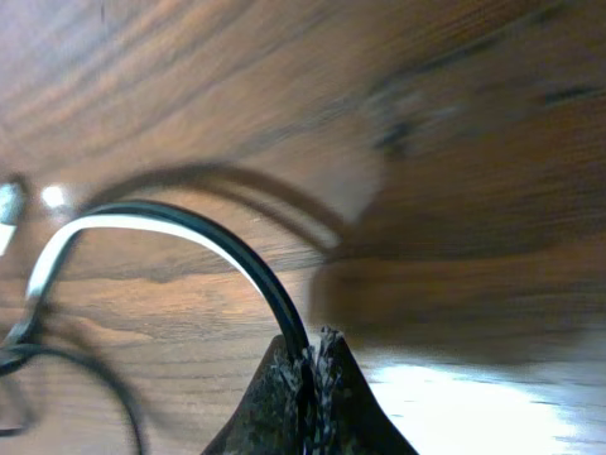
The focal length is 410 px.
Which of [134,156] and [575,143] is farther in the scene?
[134,156]

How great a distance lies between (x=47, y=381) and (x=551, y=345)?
199mm

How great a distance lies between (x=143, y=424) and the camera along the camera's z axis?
15.8cm

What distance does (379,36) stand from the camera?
7.6 centimetres

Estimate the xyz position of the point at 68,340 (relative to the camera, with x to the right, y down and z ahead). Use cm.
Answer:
(-9.4, 4.6, 16.4)

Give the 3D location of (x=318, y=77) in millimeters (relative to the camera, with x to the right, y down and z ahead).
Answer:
(3, -31, 84)

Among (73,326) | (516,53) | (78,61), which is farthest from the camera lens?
(73,326)

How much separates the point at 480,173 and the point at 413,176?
12 mm

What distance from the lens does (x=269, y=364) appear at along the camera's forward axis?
7.8 cm

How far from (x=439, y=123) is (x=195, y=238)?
0.230 ft

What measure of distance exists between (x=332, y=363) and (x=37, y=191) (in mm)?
125

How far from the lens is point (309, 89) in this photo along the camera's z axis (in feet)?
0.280

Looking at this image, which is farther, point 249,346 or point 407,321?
point 249,346

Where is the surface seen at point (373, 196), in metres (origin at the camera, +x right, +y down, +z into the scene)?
(0.015, -0.007, 0.086)

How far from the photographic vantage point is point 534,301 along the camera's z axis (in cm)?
7.8

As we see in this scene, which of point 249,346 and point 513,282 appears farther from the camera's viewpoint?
point 249,346

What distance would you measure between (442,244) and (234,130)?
54 millimetres

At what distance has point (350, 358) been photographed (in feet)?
0.262

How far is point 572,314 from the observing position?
2.99 inches

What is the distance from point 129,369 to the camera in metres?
0.150

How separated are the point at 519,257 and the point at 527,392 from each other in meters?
0.030

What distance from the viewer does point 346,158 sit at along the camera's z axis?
8.6 centimetres

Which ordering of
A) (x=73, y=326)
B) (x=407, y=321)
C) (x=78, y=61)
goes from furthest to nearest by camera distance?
(x=73, y=326) → (x=78, y=61) → (x=407, y=321)
